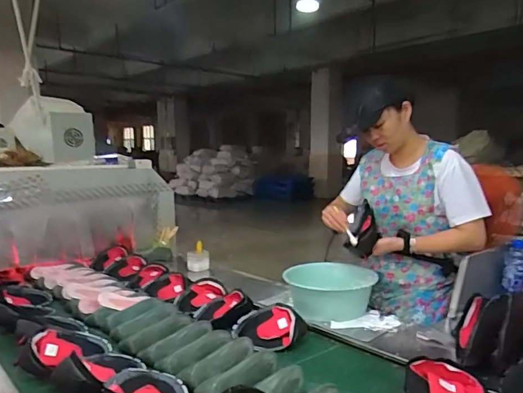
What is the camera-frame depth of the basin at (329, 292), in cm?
153.0
